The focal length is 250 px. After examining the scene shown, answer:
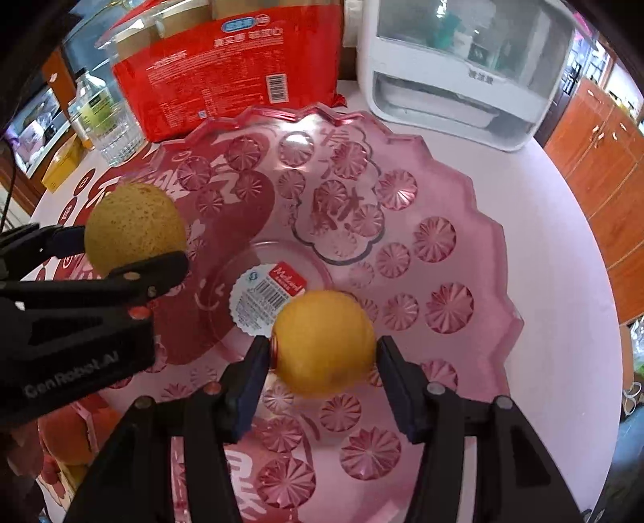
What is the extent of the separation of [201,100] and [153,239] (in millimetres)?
239

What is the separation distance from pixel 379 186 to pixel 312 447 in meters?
0.178

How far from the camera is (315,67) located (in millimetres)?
205

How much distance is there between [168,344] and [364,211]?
0.558 feet

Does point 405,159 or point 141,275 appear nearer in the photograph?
point 141,275

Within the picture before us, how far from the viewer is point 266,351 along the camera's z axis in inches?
3.92

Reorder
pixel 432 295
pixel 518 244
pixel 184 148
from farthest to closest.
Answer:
pixel 518 244 → pixel 184 148 → pixel 432 295

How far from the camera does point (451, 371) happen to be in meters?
0.098

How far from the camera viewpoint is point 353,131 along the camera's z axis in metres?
0.155

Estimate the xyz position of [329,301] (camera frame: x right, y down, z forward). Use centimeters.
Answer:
(0.3, 1.1, 10.8)

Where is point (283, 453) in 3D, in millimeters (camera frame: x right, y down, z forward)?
(-25, 110, 124)

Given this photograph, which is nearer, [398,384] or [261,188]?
[398,384]

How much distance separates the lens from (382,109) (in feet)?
0.791

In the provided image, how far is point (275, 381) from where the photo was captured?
0.456ft

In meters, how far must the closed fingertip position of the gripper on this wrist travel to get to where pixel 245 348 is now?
0.056

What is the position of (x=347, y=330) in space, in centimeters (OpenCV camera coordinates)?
(1.0, 2.2, 9.9)

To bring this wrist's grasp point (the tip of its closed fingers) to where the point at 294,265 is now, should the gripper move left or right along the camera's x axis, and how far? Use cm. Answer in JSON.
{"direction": "left", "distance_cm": 2.1}

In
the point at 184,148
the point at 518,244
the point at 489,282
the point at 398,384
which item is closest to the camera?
the point at 398,384

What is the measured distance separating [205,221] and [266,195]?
0.173 feet

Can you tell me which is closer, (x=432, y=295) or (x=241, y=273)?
(x=432, y=295)

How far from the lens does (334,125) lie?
0.157 meters

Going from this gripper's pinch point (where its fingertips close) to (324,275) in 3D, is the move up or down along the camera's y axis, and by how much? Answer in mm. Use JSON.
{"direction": "up", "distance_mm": 38}

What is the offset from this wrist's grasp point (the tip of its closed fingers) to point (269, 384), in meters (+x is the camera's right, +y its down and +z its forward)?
(-0.034, 0.030, 0.010)

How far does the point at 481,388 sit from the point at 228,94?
0.347 metres

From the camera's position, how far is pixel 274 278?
16.8 cm

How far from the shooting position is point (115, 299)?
6.5cm

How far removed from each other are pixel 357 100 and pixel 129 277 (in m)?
0.346
